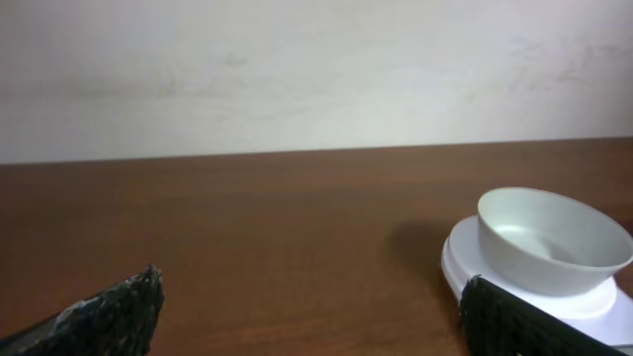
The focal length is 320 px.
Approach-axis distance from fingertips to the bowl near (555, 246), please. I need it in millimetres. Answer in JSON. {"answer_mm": 190}
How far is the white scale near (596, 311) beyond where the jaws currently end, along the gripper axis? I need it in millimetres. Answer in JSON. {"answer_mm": 124}
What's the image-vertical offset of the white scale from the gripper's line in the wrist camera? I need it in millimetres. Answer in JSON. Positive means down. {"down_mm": 150}
